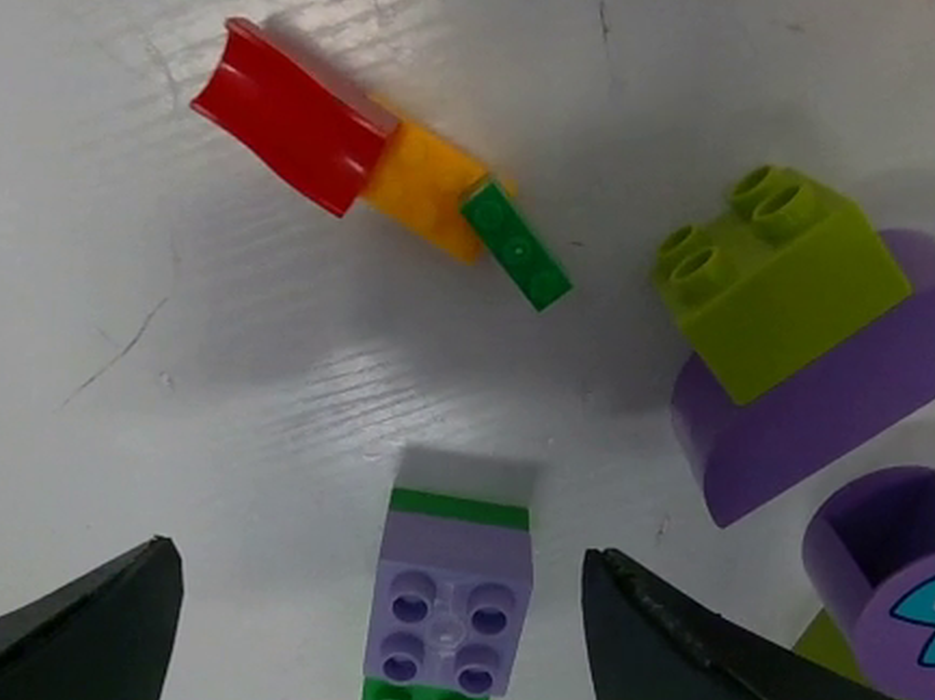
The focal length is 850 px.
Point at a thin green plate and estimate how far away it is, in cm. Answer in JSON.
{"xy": [519, 240], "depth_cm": 14.5}
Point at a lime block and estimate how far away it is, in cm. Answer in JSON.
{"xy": [780, 277], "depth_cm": 13.3}
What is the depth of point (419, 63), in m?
0.151
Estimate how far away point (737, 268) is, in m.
0.138
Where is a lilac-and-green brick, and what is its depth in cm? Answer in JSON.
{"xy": [452, 606], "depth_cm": 17.2}
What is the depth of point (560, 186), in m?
0.159
